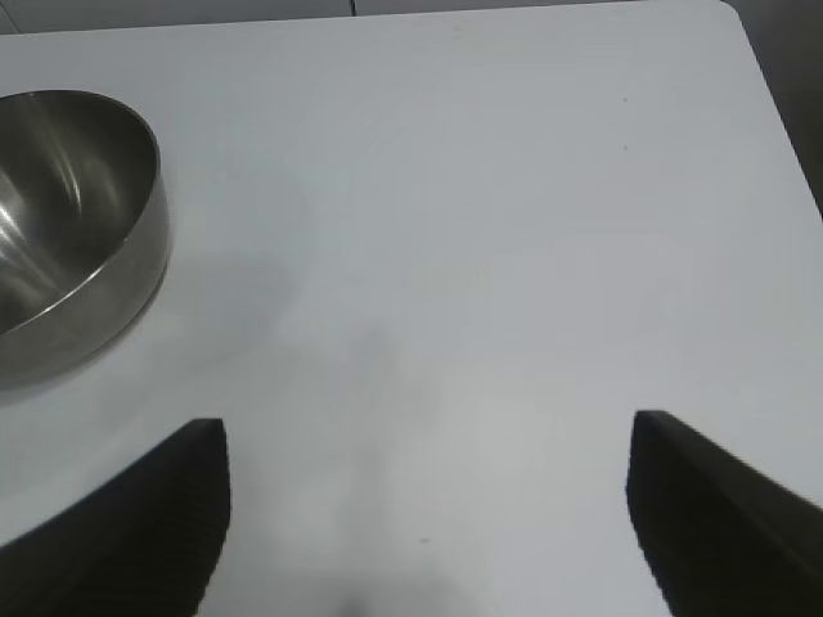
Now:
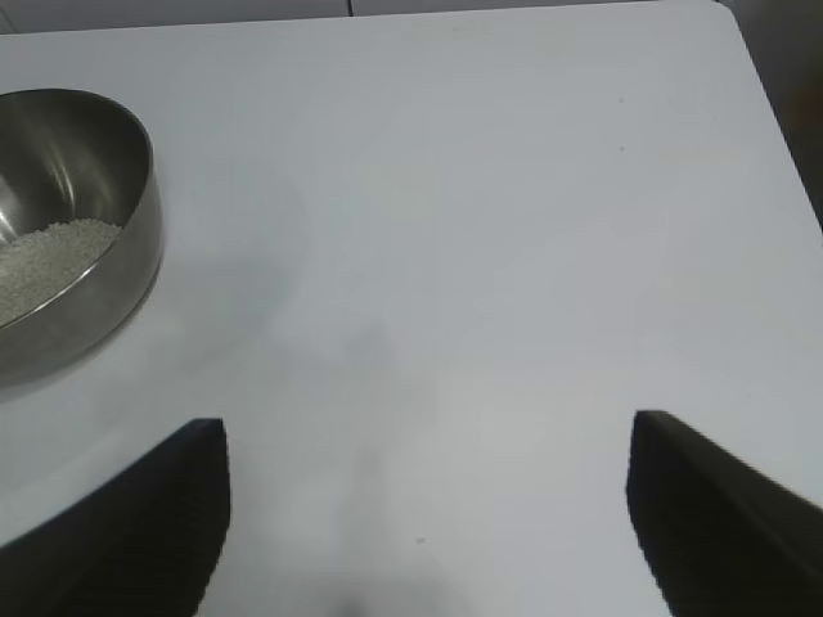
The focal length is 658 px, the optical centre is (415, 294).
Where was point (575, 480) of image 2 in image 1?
[577, 480]
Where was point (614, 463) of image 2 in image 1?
[615, 464]
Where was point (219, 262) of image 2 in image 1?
[224, 264]
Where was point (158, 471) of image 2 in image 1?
on the gripper
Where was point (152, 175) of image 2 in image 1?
[159, 176]
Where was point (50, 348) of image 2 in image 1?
[58, 350]
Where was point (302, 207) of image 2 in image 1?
[306, 209]
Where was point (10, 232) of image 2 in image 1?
[18, 234]
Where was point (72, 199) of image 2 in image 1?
[79, 203]
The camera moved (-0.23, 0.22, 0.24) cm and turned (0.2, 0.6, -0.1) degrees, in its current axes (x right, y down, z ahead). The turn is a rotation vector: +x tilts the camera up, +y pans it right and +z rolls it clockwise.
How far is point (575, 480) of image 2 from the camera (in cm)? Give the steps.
Match in image 1: (577, 480)
Lens distortion: small
Corrected for the turn = (577, 480) rotated by (-0.2, -0.6, 0.1) degrees = (570, 482)
Parallax in x = 570 - 575 = -5 px, too small to triangulate
Estimated depth ≈ 34.0 cm
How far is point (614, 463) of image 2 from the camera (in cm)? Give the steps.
Match in image 1: (615, 464)
Lens distortion: small
Corrected for the turn = (615, 464) rotated by (-0.2, -0.6, 0.1) degrees = (607, 466)
Parallax in x = 607 - 614 = -7 px, too small to triangulate
Estimated depth ≈ 34.5 cm
